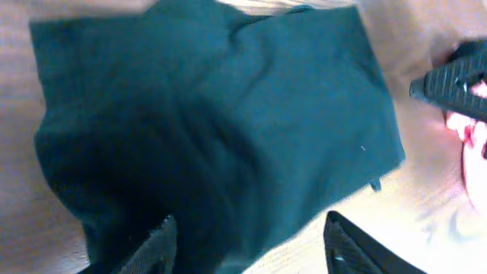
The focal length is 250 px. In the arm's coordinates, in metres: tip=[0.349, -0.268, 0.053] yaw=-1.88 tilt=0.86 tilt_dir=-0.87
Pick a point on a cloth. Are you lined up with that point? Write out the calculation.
Cloth: at (218, 125)
Spot straight below the gripper: (193, 215)
Error right in the picture ≈ 0.013 m
Error up in the picture ≈ 0.055 m
Picture right, in the arm's axes = (cos(yaw), sin(yaw)) = (cos(-1.88), sin(-1.88)) = (-0.304, -0.953)
Picture up, in the arm's axes = (-sin(yaw), cos(yaw)) = (0.953, -0.304)
Move = error right * picture right + error up * picture up = 0.013 * (-0.304, -0.953) + 0.055 * (0.953, -0.304) = (0.048, -0.029) m
Goal = tip + move = (0.349, -0.268) + (0.048, -0.029) = (0.397, -0.297) m
Length of the move = sqrt(0.048^2 + (-0.029)^2) = 0.056 m
Lined up (within 0.02 m)? 0.056 >= 0.02, so no
